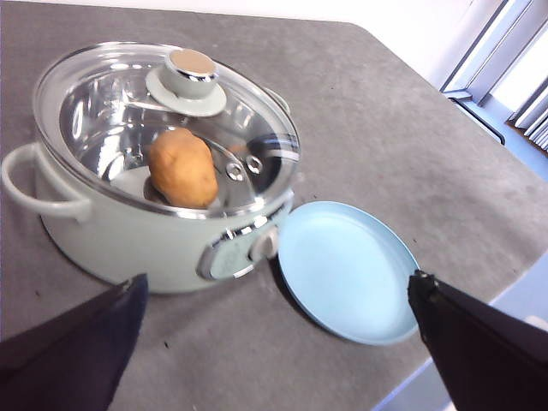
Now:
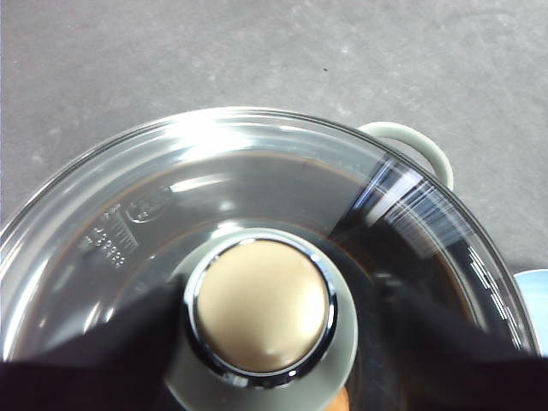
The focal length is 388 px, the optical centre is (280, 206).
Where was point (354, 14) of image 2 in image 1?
[271, 78]
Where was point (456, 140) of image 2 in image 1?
[315, 149]
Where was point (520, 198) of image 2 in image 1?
[344, 182]
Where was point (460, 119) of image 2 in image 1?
[320, 140]
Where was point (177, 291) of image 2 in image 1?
on the gripper
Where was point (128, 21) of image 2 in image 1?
[127, 37]
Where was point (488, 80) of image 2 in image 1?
[341, 129]
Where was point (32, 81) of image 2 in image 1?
[54, 46]
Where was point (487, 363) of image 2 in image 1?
on the gripper
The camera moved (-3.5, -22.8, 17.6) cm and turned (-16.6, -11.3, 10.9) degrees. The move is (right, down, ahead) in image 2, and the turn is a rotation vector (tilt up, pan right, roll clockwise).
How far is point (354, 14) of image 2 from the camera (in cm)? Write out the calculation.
Same point in image 1: (271, 78)
Lens distortion: small
Without the rotation = (271, 78) rotated by (16.6, 11.3, -10.9) degrees = (313, -69)
Shift in y = -69 - 14 = -83 px
Pixels from centre = -69 - 206 = -275 px
Depth = (focal length * move down - pixels from centre * move ahead) / shift = (388 * (-22.8) - (-275) * 17.6) / (-83) = (-8846.4 - (-4840)) / (-83) = -4006.4 / (-83) = 48.3 cm
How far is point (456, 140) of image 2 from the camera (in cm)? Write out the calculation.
Same point in image 1: (315, 149)
Lens distortion: small
Without the rotation = (315, 149) rotated by (16.6, 11.3, -10.9) degrees = (377, 6)
Shift in y = 6 - 140 = -134 px
Pixels from centre = 6 - 206 = -200 px
Depth = (focal length * move down - pixels from centre * move ahead) / shift = (388 * (-22.8) - (-200) * 17.6) / (-134) = (-8846.4 - (-3520)) / (-134) = -5326.4 / (-134) = 39.7 cm
